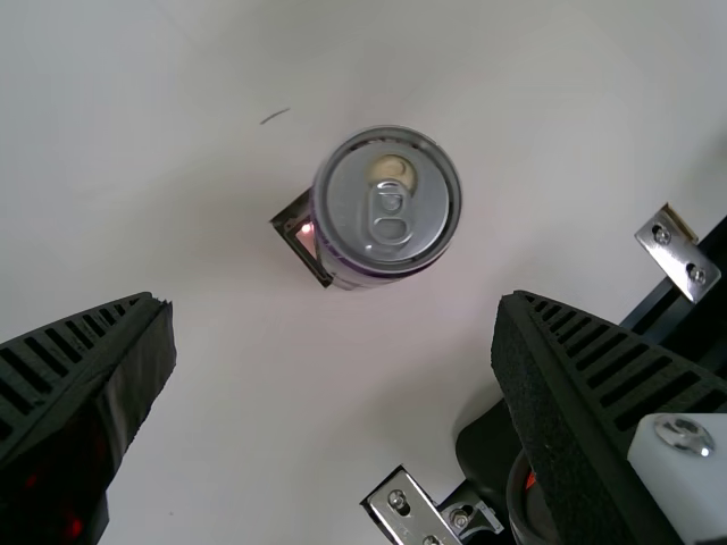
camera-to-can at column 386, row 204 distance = 16 cm
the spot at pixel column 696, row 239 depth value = 34 cm
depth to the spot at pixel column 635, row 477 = 6 cm
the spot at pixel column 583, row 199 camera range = 33 cm
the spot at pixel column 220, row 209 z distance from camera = 30 cm
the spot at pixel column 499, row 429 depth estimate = 29 cm
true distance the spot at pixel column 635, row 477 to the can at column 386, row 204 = 12 cm
